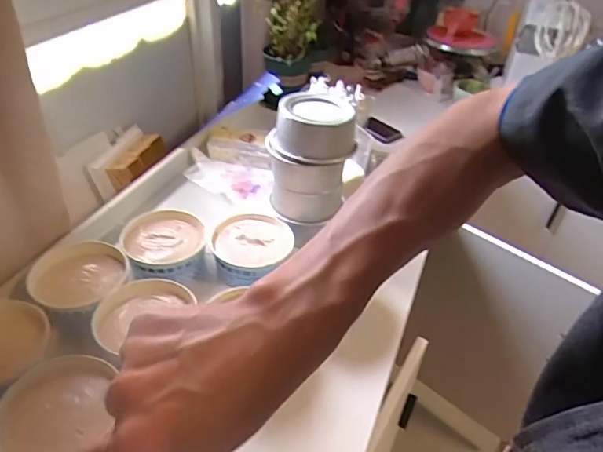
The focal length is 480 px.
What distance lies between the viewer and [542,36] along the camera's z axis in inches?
57.46

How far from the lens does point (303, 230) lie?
96.4 cm

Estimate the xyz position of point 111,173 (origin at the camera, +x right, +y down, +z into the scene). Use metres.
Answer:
(-0.459, -0.126, 1.158)

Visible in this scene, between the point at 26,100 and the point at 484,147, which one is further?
the point at 26,100

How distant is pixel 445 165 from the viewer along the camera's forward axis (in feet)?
1.061

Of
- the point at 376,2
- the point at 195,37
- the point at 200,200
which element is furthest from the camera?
the point at 376,2

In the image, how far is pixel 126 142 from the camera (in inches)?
49.11

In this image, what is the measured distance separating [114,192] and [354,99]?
64.8cm

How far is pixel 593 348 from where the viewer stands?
0.872 ft

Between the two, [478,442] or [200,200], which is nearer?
[200,200]

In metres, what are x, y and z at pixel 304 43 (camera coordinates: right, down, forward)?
(0.008, -0.530, 1.388)

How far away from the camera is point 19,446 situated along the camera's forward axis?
585mm

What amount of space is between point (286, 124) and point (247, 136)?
1.271 feet

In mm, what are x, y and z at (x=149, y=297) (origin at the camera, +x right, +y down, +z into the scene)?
(-254, 119, 799)

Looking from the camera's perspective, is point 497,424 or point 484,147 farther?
point 497,424

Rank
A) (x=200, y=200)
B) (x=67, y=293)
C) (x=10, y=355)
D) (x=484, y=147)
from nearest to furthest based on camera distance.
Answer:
(x=484, y=147) < (x=10, y=355) < (x=67, y=293) < (x=200, y=200)

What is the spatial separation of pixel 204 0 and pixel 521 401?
1.564 metres

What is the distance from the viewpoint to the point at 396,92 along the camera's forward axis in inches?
67.11

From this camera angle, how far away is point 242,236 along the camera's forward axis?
931 millimetres

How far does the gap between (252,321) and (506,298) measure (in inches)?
52.33

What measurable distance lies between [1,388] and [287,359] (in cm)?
59.2

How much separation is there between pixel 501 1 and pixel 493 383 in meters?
1.404

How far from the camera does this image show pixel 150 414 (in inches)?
9.58
